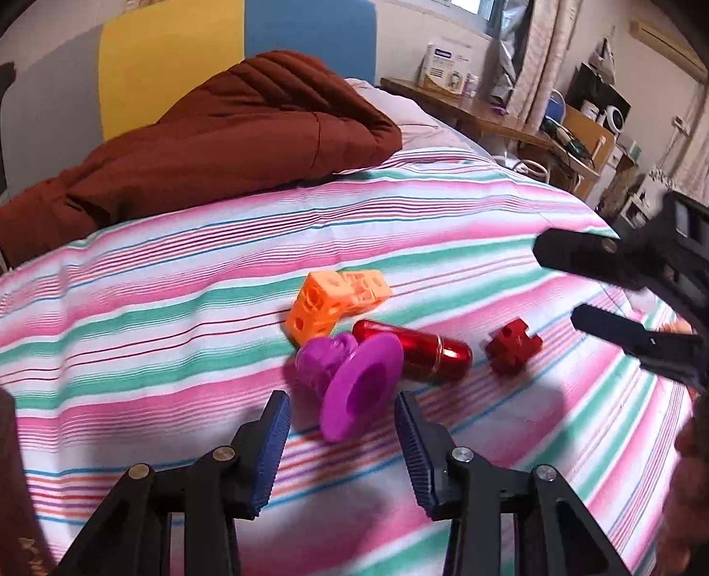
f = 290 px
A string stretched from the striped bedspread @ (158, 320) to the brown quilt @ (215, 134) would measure 18cm.
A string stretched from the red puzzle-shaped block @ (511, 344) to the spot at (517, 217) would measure 22cm.
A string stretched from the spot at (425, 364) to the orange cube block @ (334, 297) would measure 6cm.
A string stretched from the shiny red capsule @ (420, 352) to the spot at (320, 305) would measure 6cm.
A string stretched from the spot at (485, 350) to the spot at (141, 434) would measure 22cm.
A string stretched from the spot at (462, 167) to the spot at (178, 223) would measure 38cm.
